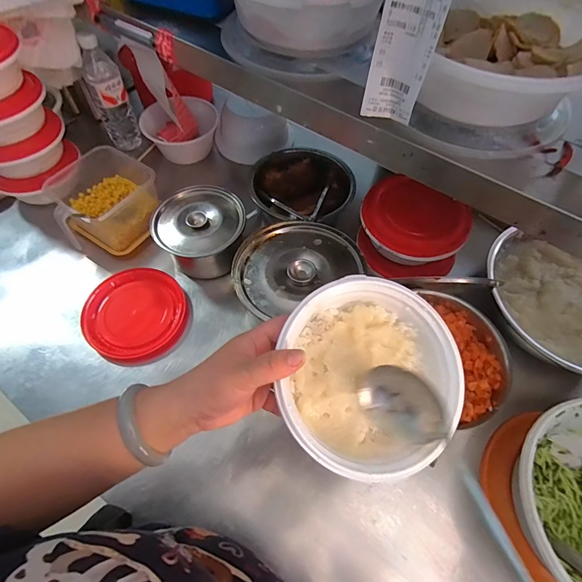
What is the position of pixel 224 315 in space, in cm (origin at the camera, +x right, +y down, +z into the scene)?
(-11.4, 4.3, 61.7)

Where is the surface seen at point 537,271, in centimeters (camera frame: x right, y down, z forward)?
(41.6, -3.4, 60.4)

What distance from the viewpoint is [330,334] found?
0.338 meters

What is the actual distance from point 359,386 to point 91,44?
0.745 meters

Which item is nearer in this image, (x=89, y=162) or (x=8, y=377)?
(x=8, y=377)

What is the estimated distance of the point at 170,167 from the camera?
0.805m

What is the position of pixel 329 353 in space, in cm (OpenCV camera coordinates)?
(3.6, 5.8, 33.0)

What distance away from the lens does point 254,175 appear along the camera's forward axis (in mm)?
700

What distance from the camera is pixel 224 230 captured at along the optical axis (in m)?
0.608

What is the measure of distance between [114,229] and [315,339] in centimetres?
47.0

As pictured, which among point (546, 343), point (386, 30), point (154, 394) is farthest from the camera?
point (546, 343)

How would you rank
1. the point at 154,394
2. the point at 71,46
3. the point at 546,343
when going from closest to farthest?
1. the point at 154,394
2. the point at 546,343
3. the point at 71,46

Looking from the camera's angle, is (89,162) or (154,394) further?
(89,162)

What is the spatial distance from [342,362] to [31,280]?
645 millimetres

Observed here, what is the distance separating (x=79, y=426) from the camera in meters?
0.280

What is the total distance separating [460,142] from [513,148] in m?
0.059

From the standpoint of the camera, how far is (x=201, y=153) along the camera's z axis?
0.820 meters

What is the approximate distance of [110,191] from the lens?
694 millimetres

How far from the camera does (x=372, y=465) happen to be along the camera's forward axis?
0.946 feet

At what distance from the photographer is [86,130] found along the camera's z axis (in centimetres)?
88.0

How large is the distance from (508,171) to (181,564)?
1.590 ft

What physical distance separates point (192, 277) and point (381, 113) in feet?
1.378
